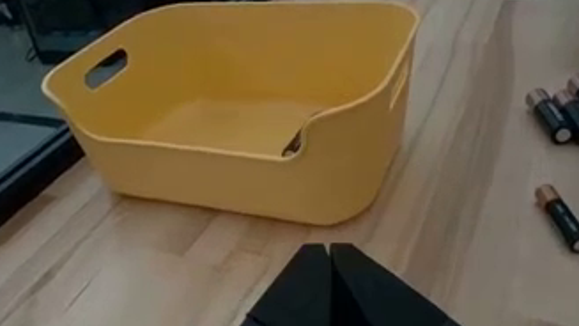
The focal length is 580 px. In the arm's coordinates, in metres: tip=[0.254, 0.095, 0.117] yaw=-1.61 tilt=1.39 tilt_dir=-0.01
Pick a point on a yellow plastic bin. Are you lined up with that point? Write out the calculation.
Yellow plastic bin: pixel (252, 103)
Spot straight below the gripper: below the picture
Offset right in the picture ≈ -0.039 m
Offset up in the picture ≈ 0.307 m
Picture right, in the arm's axes = (cos(yaw), sin(yaw)) = (cos(-1.61), sin(-1.61)) = (-0.039, -0.999)
Picture up, in the arm's axes = (-sin(yaw), cos(yaw)) = (0.999, -0.039)
Move = offset right × picture right + offset up × picture up = -0.039 × (-0.039, -0.999) + 0.307 × (0.999, -0.039) = (0.308, 0.027) m
Goal = tip + move = (0.254, 0.095) + (0.308, 0.027) = (0.562, 0.122) m
Distance to move = √(0.308² + 0.027²) = 0.309 m
Lined up (within 0.02 m)? 0.309 ≥ 0.02, so no
